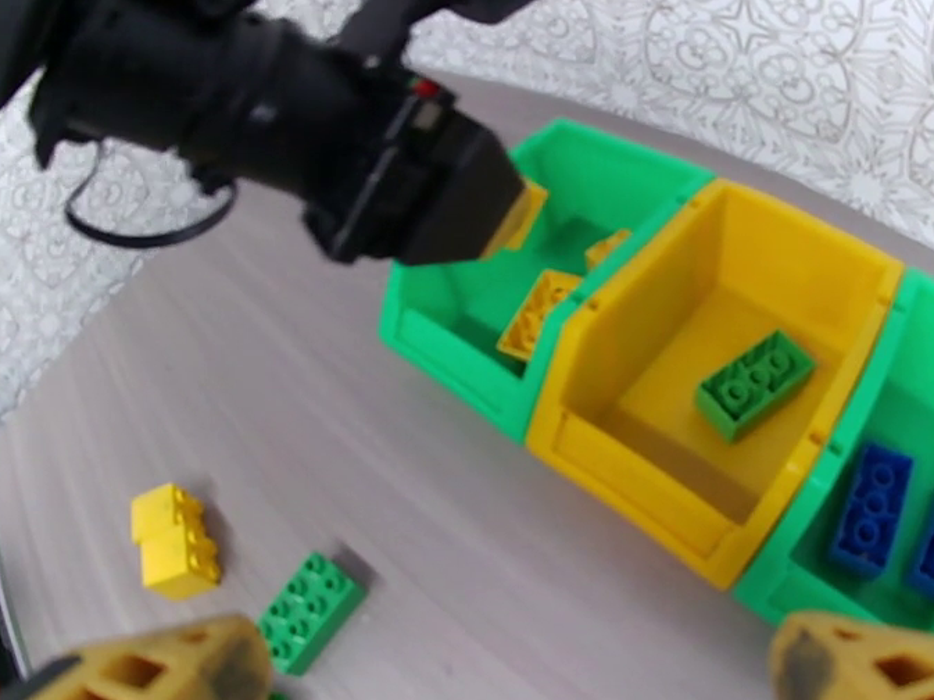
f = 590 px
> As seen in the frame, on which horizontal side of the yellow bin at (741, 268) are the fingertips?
left
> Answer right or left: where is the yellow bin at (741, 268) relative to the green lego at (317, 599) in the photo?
right
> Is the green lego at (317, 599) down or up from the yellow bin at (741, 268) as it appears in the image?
down
